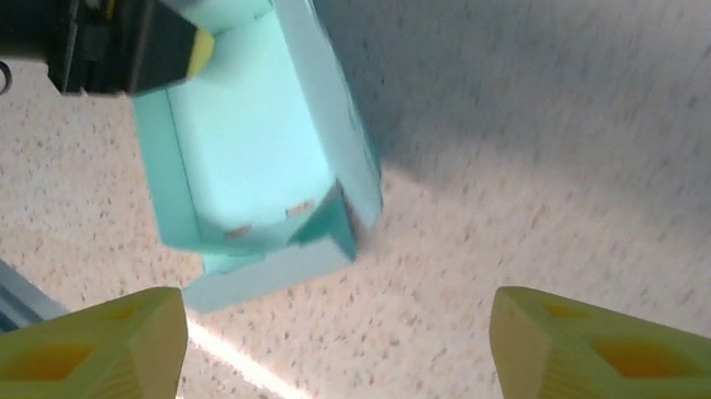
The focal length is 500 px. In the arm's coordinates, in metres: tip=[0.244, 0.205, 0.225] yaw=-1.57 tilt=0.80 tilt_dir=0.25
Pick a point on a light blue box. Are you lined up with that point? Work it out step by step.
Light blue box: pixel (261, 165)
Where the gripper would land if lowered vertically: (424, 294)
Error right in the picture ≈ -0.101 m
Error up in the picture ≈ 0.081 m
Picture right, in the arm's axes = (cos(yaw), sin(yaw)) = (cos(-1.57), sin(-1.57)) = (0.001, -1.000)
Picture up, in the arm's axes = (-sin(yaw), cos(yaw)) = (1.000, 0.001)
Move = error right × picture right + error up × picture up = -0.101 × (0.001, -1.000) + 0.081 × (1.000, 0.001) = (0.081, 0.101) m
New position = tip + move = (0.244, 0.205) + (0.081, 0.101) = (0.325, 0.306) m
Length of the move = √(0.081² + 0.101²) = 0.129 m
Lined up (within 0.02 m)? 0.129 ≥ 0.02, so no
